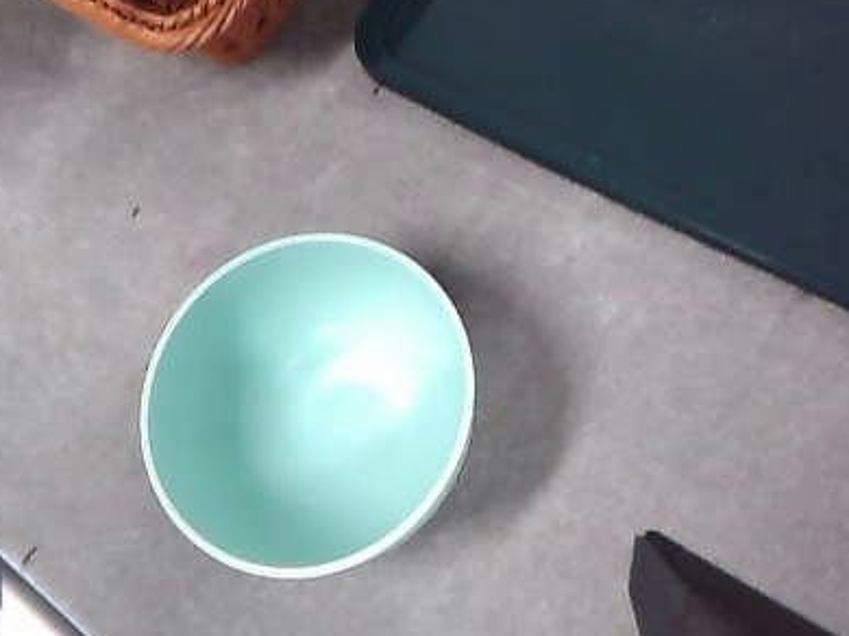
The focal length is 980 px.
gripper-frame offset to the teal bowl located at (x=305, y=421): 0.4 cm left, then 9.9 cm down, then 24.2 cm forward
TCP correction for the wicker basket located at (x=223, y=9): 3.7 cm left, then 5.0 cm up
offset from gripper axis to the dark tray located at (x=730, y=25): 15.8 cm right, then 4.5 cm up
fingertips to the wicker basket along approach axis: 30.8 cm
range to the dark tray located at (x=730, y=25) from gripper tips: 33.3 cm
